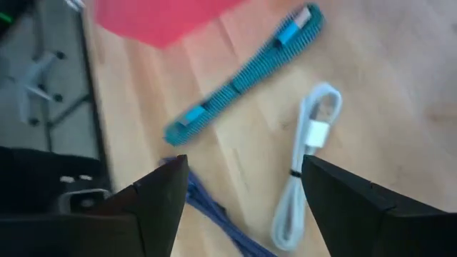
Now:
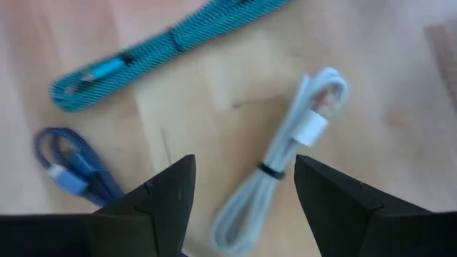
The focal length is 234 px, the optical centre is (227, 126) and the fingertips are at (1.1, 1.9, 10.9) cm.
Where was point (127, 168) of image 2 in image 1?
[214, 184]
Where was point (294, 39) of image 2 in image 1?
[326, 65]
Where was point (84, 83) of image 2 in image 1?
[182, 126]
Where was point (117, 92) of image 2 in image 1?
[202, 129]
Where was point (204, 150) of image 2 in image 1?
[266, 164]
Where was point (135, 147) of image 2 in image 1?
[217, 167]
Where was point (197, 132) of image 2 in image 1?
[259, 151]
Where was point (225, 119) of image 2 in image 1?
[276, 137]
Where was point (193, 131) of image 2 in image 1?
[256, 151]
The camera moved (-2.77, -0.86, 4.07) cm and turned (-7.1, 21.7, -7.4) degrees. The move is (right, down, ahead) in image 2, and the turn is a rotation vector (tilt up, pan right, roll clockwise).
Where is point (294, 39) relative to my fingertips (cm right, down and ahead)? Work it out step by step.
Same point in image 1: (326, 65)
Lens distortion: small
With the camera's turn undone = (326, 65) rotated by (7.1, -21.7, 7.4) degrees = (242, 47)
Parallax in x = 242 - 294 = -52 px
Pixels from centre = 242 - 227 = 15 px
Depth = (focal length * move right - pixels from centre * move ahead) / parallax = (234 * (-2.77) - 15 * 4.07) / (-52) = (-648.18 - 61.05) / (-52) = -709.23 / (-52) = 13.6 cm
Right of the camera = (x - centre x) * depth / focal length = (294 - 227) * 13.6 / 234 = 3.9 cm
Down from the camera = (y - centre y) * depth / focal length = (39 - 126) * 13.6 / 234 = -5.1 cm
Offset = (right, down, depth) - fingertips = (3.9, -5.1, 13.6) - (1.1, 1.9, 10.9) = (2.8, -7.0, 2.7) cm
Between the fingers? no
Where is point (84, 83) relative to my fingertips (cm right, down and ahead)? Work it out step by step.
Same point in image 1: (182, 126)
Lens distortion: small
With the camera's turn undone = (182, 126) rotated by (7.1, -21.7, 7.4) degrees = (79, 81)
Parallax in x = 79 - 84 = -5 px, too small to triangulate
Depth by eye ≈ 13.5 cm
Right of the camera ≈ -8.4 cm
Down from the camera ≈ -2.5 cm
Offset = (right, down, depth) - fingertips = (-8.4, -2.5, 13.5) - (1.1, 1.9, 10.9) = (-9.5, -4.4, 2.6) cm
Between the fingers? no
